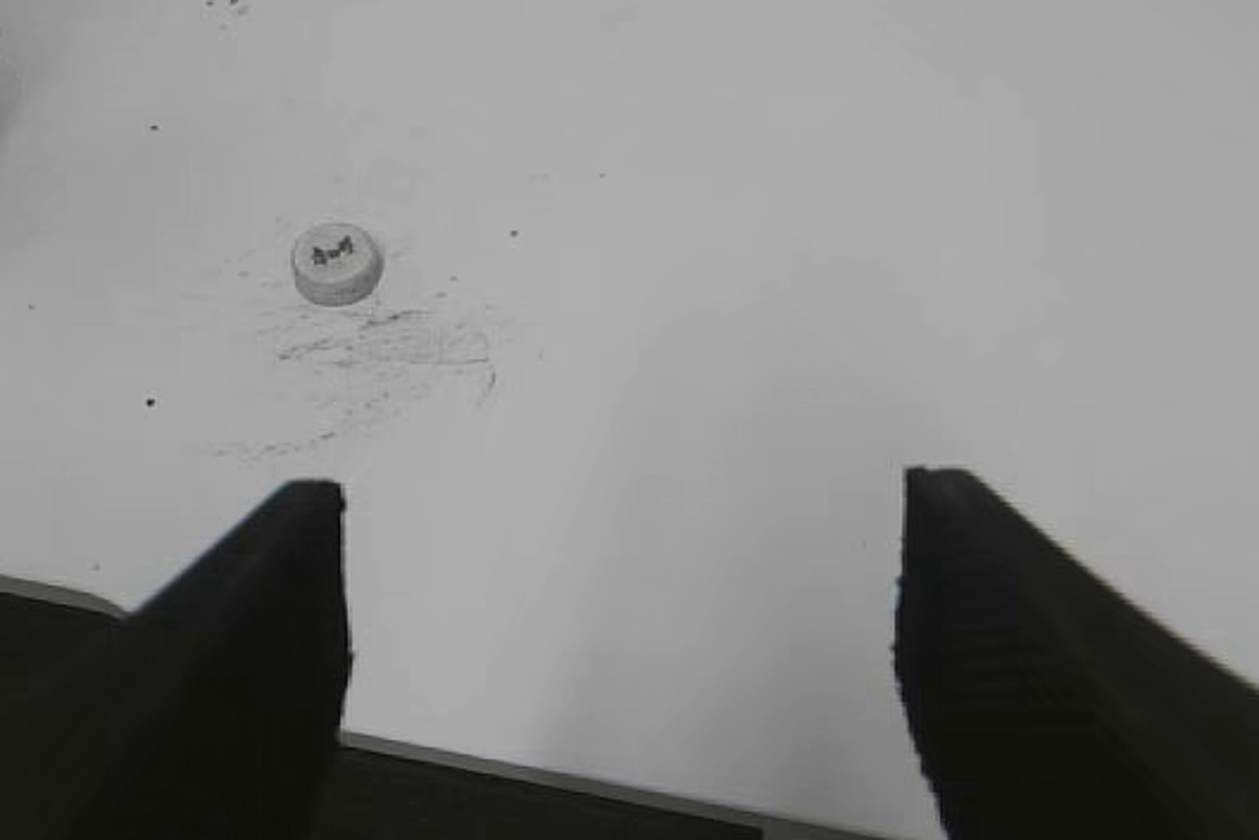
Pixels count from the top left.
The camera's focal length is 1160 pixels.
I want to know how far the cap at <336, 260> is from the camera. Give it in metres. Roughly 0.417 m.
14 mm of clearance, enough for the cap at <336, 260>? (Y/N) N.
